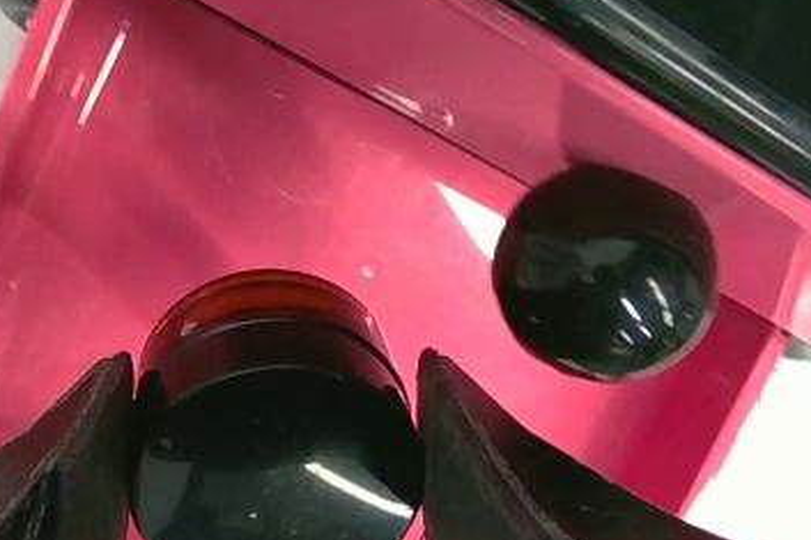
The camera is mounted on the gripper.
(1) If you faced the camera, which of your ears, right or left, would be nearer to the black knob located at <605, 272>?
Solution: Left
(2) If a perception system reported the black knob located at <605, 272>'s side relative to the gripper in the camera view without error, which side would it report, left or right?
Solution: Right
